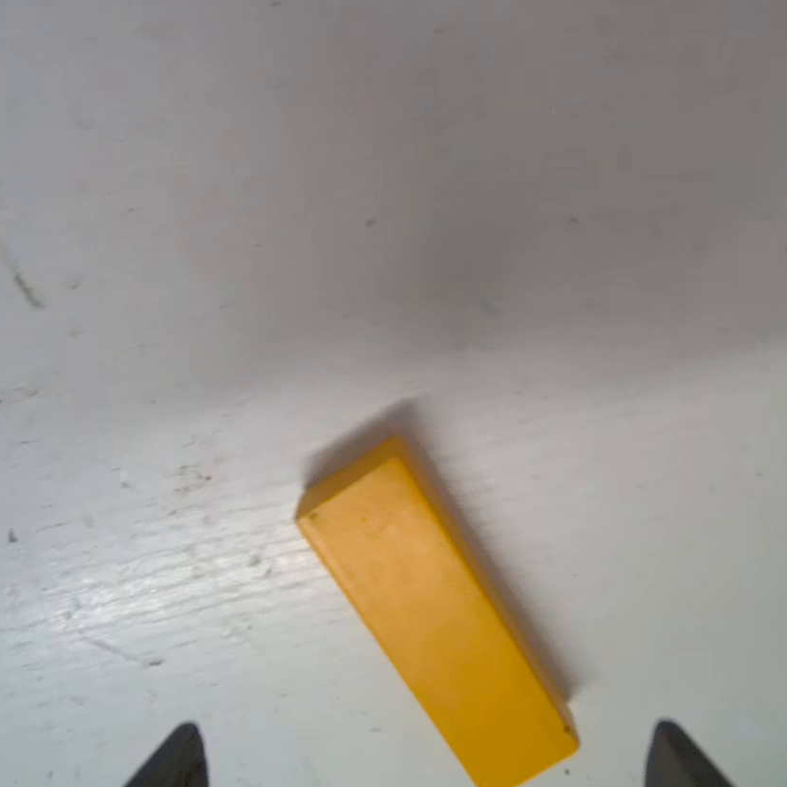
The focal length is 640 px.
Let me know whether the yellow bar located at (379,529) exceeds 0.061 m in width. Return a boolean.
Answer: false
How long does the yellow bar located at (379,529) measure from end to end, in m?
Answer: 0.091
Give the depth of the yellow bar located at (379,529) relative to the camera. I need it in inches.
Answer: 5.9
